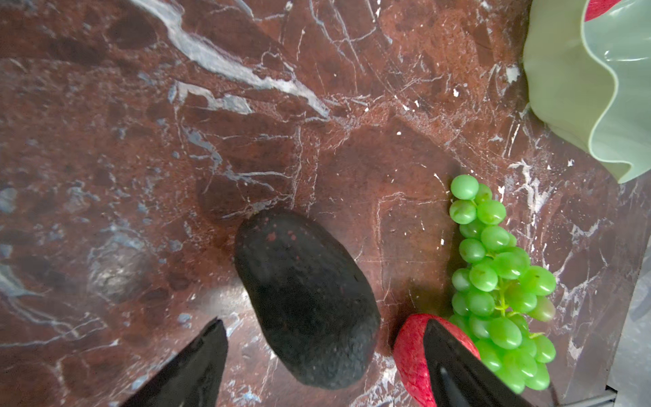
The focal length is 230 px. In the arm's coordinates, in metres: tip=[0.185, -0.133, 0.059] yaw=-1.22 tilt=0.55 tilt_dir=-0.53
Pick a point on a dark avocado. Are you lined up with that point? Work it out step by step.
Dark avocado: pixel (306, 284)
Where the gripper would land: (322, 334)
Gap right in the image ≈ -0.005 m
Gap up in the image ≈ 0.019 m
Image right, in the arm's axes = (cos(yaw), sin(yaw)) = (cos(-1.22), sin(-1.22)) = (0.344, -0.939)
Image up, in the arm's axes = (-sin(yaw), cos(yaw)) = (0.939, 0.344)
Move = gap right * image right + gap up * image up = -0.005 * (0.344, -0.939) + 0.019 * (0.939, 0.344) = (0.016, 0.011) m
Target = tip + move = (0.185, -0.133) + (0.016, 0.011) = (0.201, -0.122) m
Distance to move = sqrt(0.016^2 + 0.011^2) = 0.019 m
Lined up (within 0.02 m)? 0.019 < 0.02, so yes
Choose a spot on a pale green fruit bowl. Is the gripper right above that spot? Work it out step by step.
Pale green fruit bowl: pixel (586, 61)
Where the gripper would land: (322, 334)
Gap right in the image ≈ 0.182 m
Gap up in the image ≈ 0.127 m
Image right, in the arm's axes = (cos(yaw), sin(yaw)) = (cos(-1.22), sin(-1.22)) = (0.344, -0.939)
Image up, in the arm's axes = (-sin(yaw), cos(yaw)) = (0.939, 0.344)
Move = gap right * image right + gap up * image up = 0.182 * (0.344, -0.939) + 0.127 * (0.939, 0.344) = (0.182, -0.127) m
Target = tip + move = (0.185, -0.133) + (0.182, -0.127) = (0.367, -0.260) m
Distance to move = sqrt(0.182^2 + (-0.127)^2) = 0.222 m
Lined up (within 0.02 m)? 0.222 >= 0.02, so no
